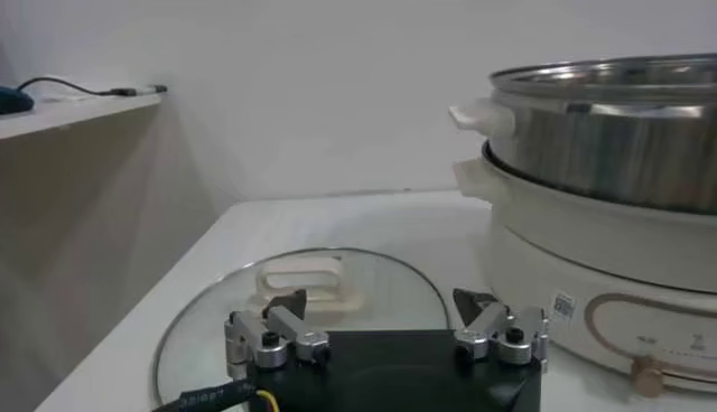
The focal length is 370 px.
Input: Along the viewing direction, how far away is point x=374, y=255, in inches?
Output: 18.7
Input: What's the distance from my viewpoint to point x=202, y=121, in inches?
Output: 25.4
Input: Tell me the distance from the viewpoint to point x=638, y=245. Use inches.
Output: 9.5
